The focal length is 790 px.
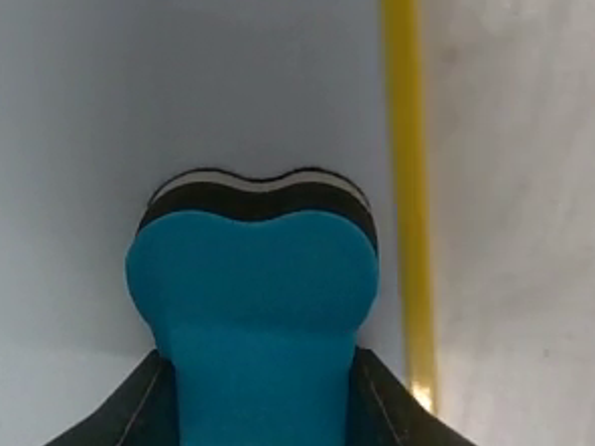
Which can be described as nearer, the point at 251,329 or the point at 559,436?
the point at 251,329

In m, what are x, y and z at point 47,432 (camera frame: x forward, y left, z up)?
(0.165, 0.054, -0.045)

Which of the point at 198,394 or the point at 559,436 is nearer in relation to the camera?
the point at 198,394

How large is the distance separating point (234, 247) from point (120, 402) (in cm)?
2.9

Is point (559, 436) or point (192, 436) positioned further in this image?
point (559, 436)

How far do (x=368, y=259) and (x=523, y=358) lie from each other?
0.158 feet

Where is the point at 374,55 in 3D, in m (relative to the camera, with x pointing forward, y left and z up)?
(0.127, -0.012, 0.026)

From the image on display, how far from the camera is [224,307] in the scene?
126 millimetres

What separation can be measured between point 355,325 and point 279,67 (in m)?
0.043

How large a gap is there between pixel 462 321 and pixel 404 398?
39 millimetres

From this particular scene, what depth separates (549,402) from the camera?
156 millimetres

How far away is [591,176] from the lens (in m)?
0.135

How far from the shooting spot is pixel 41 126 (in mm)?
134

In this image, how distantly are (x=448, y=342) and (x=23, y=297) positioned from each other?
8.2cm

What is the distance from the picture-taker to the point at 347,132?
0.133 meters

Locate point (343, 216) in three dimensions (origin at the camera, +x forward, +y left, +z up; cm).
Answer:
(12.0, -0.7, 0.1)

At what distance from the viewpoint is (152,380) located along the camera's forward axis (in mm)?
122

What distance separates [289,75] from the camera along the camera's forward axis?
0.422 feet

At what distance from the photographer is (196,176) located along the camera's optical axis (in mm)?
134

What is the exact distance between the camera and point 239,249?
0.400 feet
